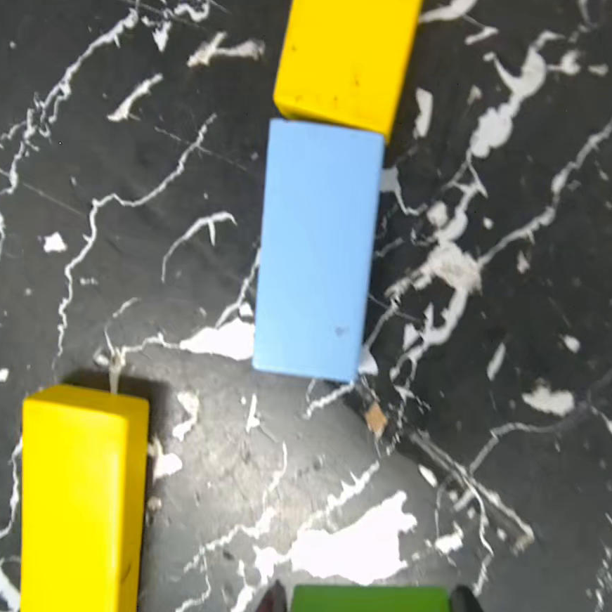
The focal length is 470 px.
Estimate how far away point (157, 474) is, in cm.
14.9
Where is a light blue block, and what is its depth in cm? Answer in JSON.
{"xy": [322, 173], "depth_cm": 11.8}
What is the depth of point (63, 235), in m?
0.136
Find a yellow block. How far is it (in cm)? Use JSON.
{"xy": [83, 461], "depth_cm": 13.3}
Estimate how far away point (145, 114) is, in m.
0.129
